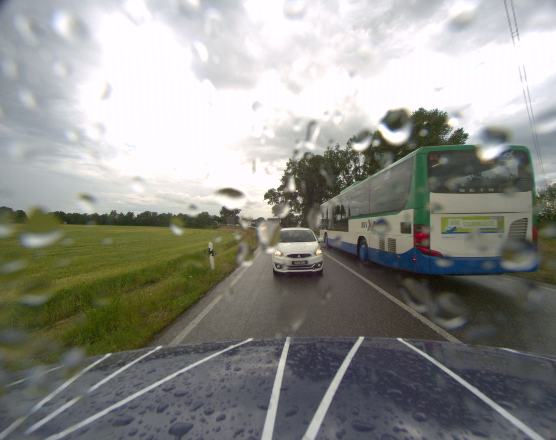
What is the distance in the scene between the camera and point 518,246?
2.90 meters

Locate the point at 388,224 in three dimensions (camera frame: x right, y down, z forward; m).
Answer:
(2.88, 0.12, 5.44)

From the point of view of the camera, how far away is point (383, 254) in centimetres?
584

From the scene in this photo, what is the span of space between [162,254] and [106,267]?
473 cm

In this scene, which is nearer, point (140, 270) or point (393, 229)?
point (393, 229)

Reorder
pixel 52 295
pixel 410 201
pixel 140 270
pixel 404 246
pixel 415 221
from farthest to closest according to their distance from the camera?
pixel 140 270
pixel 52 295
pixel 410 201
pixel 404 246
pixel 415 221

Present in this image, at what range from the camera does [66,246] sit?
2252cm

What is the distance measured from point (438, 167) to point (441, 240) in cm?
241

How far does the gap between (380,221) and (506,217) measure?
303 cm

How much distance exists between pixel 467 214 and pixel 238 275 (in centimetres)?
640

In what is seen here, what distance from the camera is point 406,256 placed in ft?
15.0

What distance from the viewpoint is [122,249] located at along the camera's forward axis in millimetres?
20914

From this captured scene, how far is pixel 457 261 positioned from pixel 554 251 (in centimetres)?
125

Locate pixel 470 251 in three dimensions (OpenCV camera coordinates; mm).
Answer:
(2835, 461, 2996)

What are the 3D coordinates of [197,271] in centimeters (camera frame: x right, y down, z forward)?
(-228, 149, 626)

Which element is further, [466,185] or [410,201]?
[410,201]

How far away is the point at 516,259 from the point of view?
9.40 feet

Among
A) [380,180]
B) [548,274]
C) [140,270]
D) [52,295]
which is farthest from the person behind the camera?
[140,270]

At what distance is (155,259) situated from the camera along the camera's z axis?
551 inches

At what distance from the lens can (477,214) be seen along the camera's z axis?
115 inches

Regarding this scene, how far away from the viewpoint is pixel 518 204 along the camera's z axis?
9.52ft

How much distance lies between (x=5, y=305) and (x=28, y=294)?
1.33 m
